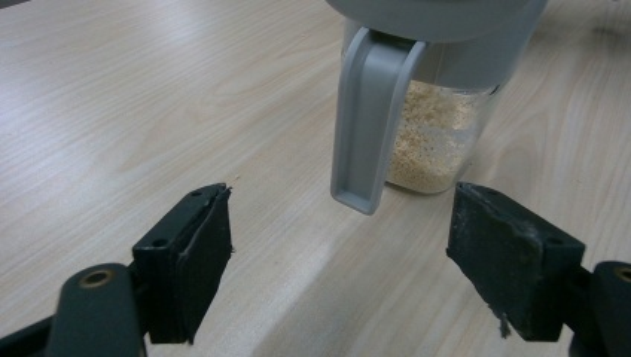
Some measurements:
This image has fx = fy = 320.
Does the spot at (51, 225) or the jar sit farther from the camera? spot at (51, 225)
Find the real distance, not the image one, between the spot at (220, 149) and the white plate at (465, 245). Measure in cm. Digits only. Not found.
